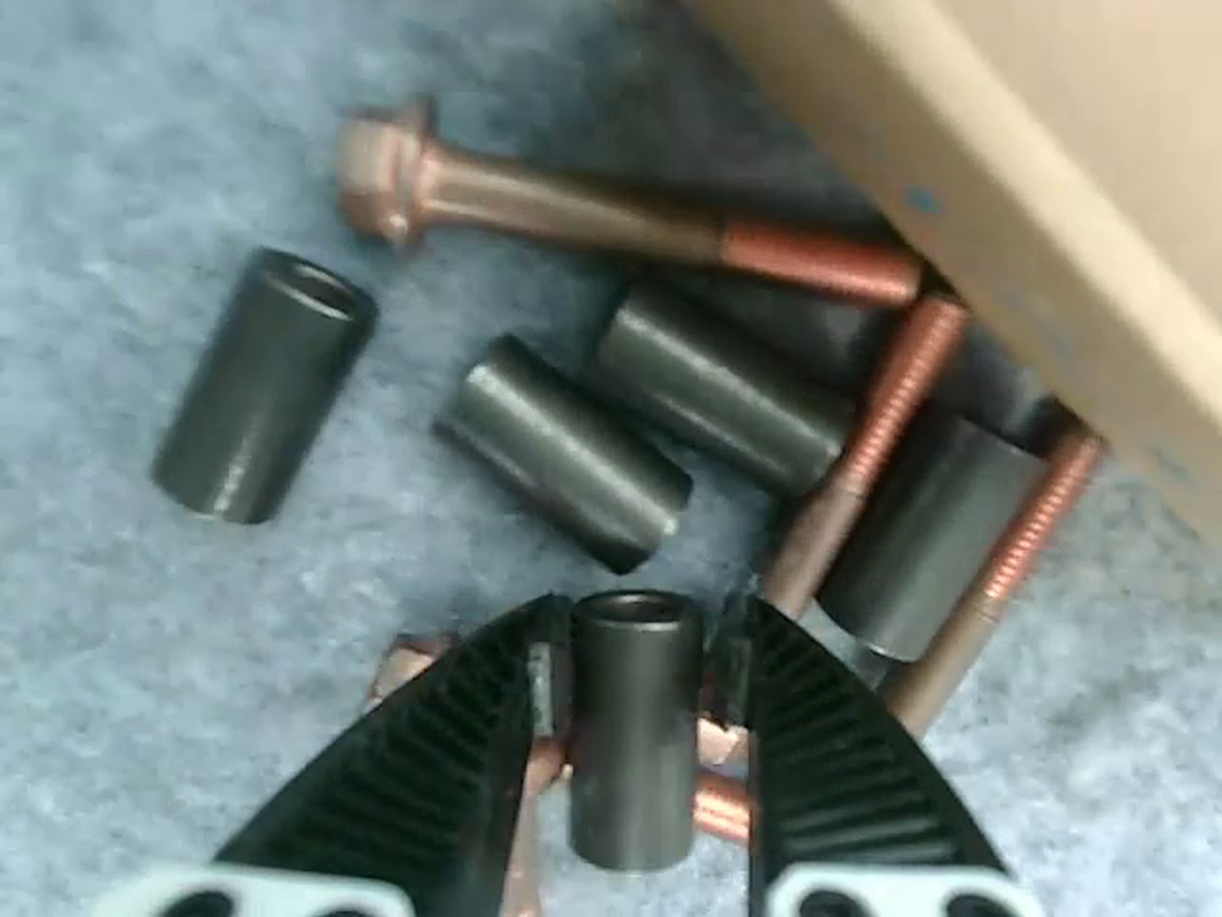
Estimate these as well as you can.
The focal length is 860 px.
(1) If arms enter from the left and right edges of the photo and the nearer arm always does the grasp, should the right arm take the loose sleeve at (258, 383)?
Solution: no
(2) Moving your eyes upward from the bottom of the picture, which do you hit first: the loose sleeve at (258, 383) or the flange-headed bolt at (575, 201)?
Solution: the loose sleeve
(3) Which side should I shove the loose sleeve at (258, 383) from, left or right, so it slides out of the frame across the closer side edge?
Solution: right
